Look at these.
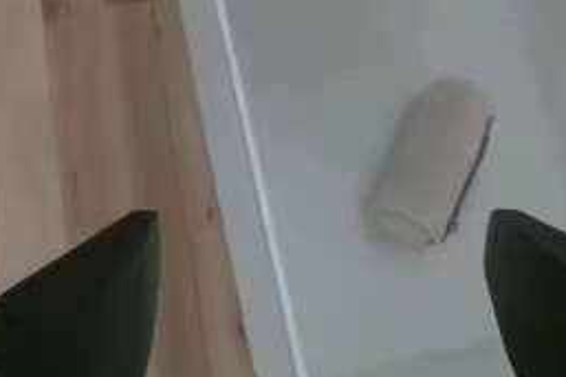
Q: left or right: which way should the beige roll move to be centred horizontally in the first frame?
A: Left.
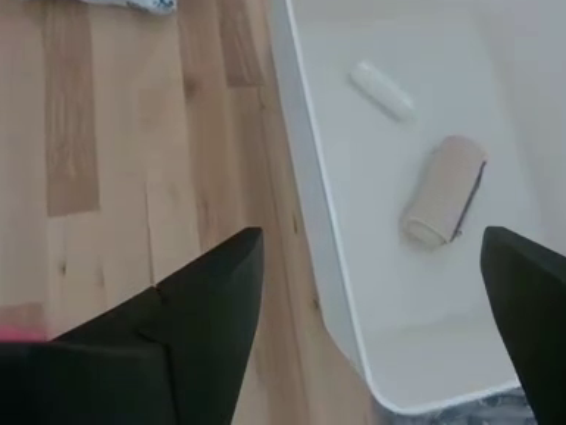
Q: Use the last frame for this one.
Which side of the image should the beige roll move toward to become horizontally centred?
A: Left.
